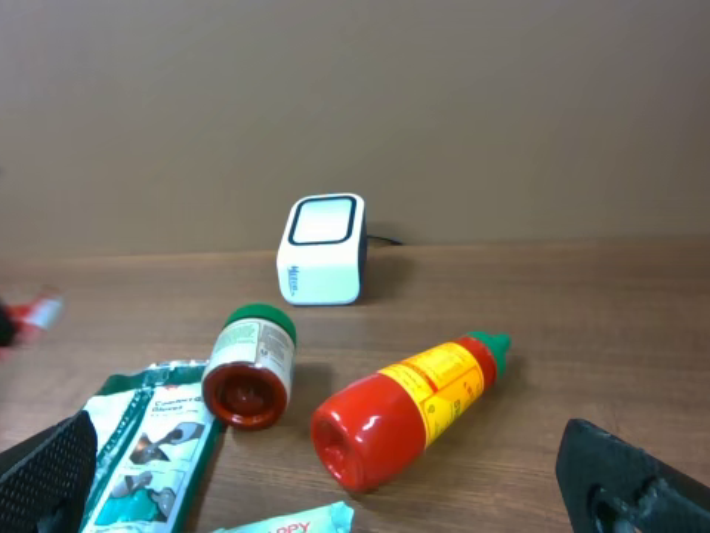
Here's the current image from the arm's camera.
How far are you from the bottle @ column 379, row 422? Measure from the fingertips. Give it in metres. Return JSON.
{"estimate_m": 0.193}
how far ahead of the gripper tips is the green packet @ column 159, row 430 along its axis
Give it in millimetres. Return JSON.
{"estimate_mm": 201}
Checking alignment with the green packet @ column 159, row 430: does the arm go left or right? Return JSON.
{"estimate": "left"}
